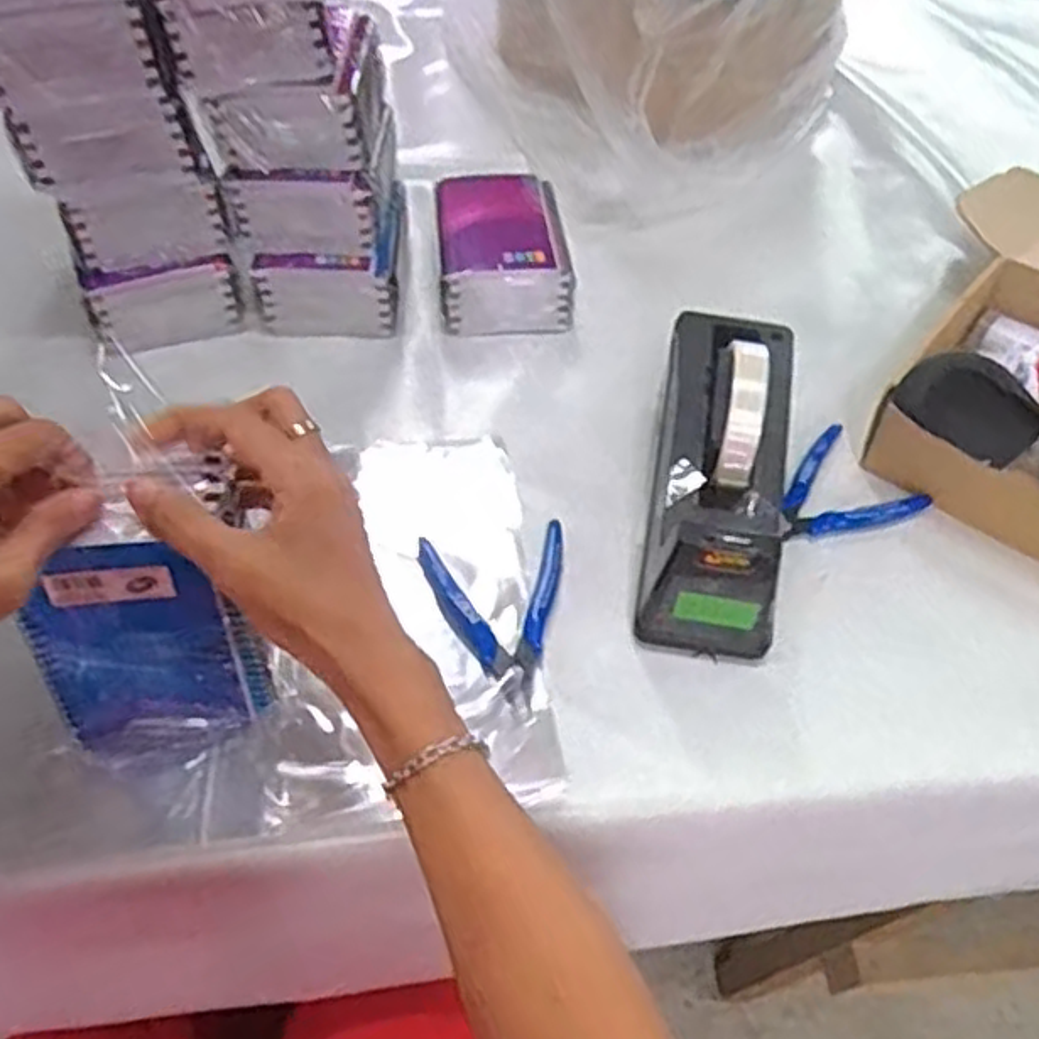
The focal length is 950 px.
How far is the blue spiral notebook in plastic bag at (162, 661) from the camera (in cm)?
42.8
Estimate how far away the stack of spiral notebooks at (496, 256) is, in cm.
73.3
